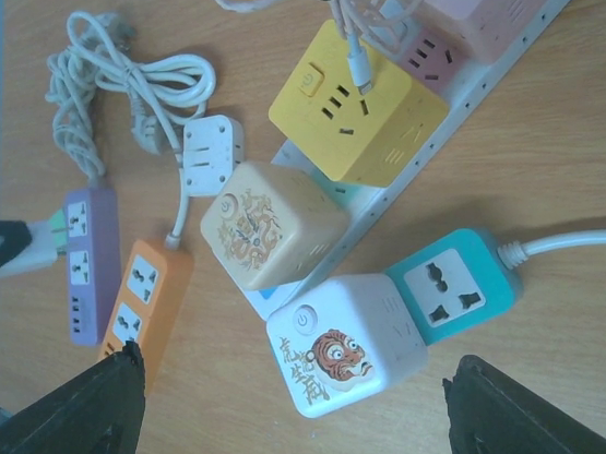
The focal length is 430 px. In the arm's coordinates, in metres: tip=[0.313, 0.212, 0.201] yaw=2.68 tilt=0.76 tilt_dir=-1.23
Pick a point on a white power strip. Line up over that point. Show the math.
White power strip: at (366, 203)
Where the gripper would land: (467, 301)
Error right in the picture ≈ -0.057 m
Error up in the picture ≈ 0.054 m
Picture right, in the arm's axes = (cos(yaw), sin(yaw)) = (cos(2.68), sin(2.68)) = (-0.895, 0.445)
Picture up, in the arm's axes = (-sin(yaw), cos(yaw)) = (-0.445, -0.895)
Move = error right * picture right + error up * picture up = -0.057 * (-0.895, 0.445) + 0.054 * (-0.445, -0.895) = (0.027, -0.074) m
New position = tip + move = (0.313, 0.212) + (0.027, -0.074) = (0.340, 0.138) m
Length of the move = sqrt(0.027^2 + (-0.074)^2) = 0.079 m
Lined up already (within 0.02 m)? 0.079 >= 0.02, so no
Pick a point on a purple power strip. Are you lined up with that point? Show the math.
Purple power strip: at (94, 266)
Where the gripper would land: (467, 301)
Error right in the picture ≈ -0.348 m
Error up in the picture ≈ 0.007 m
Picture right, in the arm's axes = (cos(yaw), sin(yaw)) = (cos(2.68), sin(2.68)) = (-0.895, 0.445)
Picture up, in the arm's axes = (-sin(yaw), cos(yaw)) = (-0.445, -0.895)
Move = error right * picture right + error up * picture up = -0.348 * (-0.895, 0.445) + 0.007 * (-0.445, -0.895) = (0.308, -0.161) m
New position = tip + move = (0.313, 0.212) + (0.308, -0.161) = (0.621, 0.051) m
Length of the move = sqrt(0.308^2 + (-0.161)^2) = 0.348 m
Lined up (within 0.02 m)? 0.348 >= 0.02, so no
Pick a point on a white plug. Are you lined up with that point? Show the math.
White plug: at (213, 140)
Where the gripper would land: (467, 301)
Error right in the picture ≈ -0.197 m
Error up in the picture ≈ 0.114 m
Picture right, in the arm's axes = (cos(yaw), sin(yaw)) = (cos(2.68), sin(2.68)) = (-0.895, 0.445)
Picture up, in the arm's axes = (-sin(yaw), cos(yaw)) = (-0.445, -0.895)
Move = error right * picture right + error up * picture up = -0.197 * (-0.895, 0.445) + 0.114 * (-0.445, -0.895) = (0.126, -0.190) m
New position = tip + move = (0.313, 0.212) + (0.126, -0.190) = (0.439, 0.022) m
Length of the move = sqrt(0.126^2 + (-0.190)^2) = 0.228 m
Lined up (within 0.02 m)? 0.228 >= 0.02, so no
